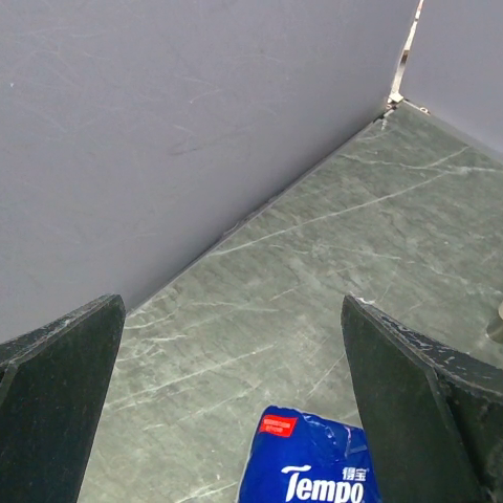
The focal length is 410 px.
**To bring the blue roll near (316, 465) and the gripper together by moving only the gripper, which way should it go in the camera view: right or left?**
right

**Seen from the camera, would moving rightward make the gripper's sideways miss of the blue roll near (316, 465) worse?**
no

